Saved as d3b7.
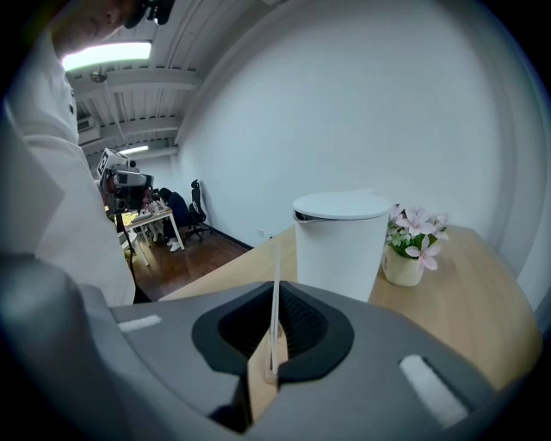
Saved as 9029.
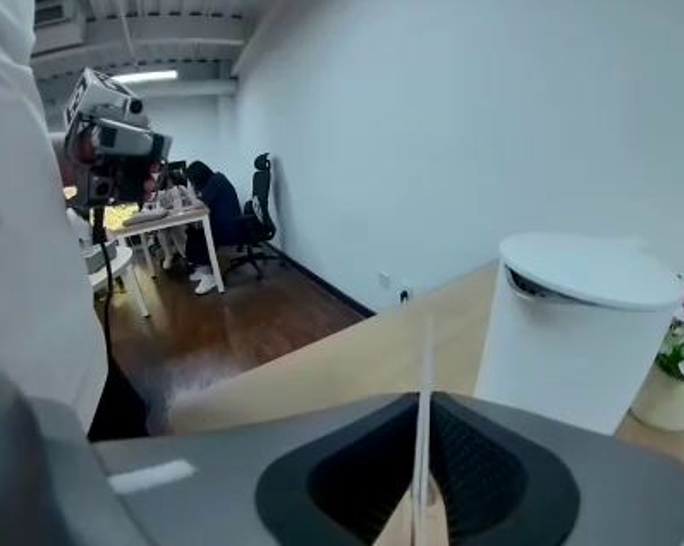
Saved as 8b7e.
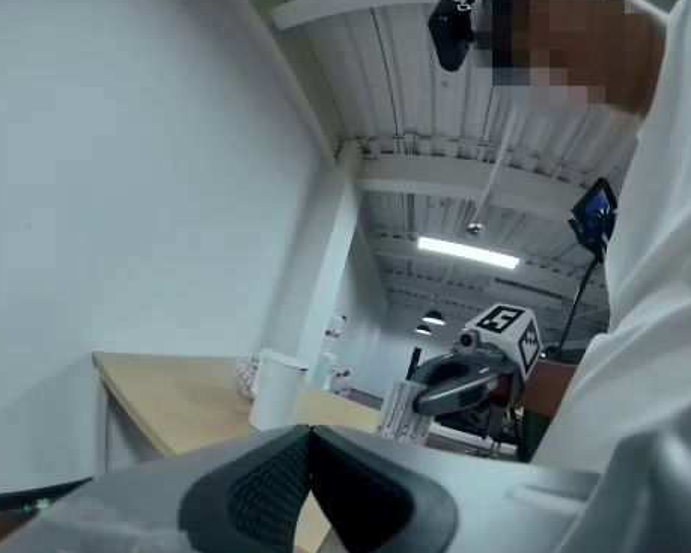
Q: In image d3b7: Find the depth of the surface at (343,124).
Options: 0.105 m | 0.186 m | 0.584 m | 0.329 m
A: 0.584 m
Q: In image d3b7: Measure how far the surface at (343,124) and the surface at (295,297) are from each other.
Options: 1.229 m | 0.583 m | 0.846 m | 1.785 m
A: 0.846 m
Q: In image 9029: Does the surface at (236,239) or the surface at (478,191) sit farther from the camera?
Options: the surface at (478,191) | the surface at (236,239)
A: the surface at (236,239)
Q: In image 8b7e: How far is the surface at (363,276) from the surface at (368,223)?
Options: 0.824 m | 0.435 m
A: 0.824 m
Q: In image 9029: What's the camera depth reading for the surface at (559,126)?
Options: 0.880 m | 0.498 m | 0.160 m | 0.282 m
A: 0.498 m
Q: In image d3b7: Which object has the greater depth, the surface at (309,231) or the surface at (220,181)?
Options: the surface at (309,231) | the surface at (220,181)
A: the surface at (220,181)
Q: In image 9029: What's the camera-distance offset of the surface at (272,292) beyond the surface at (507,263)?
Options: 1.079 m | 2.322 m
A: 2.322 m
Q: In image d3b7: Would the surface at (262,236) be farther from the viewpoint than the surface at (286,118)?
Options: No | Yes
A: Yes
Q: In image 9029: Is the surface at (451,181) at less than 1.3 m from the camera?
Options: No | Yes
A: Yes
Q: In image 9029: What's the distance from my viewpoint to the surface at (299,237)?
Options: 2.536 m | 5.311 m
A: 2.536 m
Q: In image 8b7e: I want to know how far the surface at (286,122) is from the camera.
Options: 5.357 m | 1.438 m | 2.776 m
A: 1.438 m
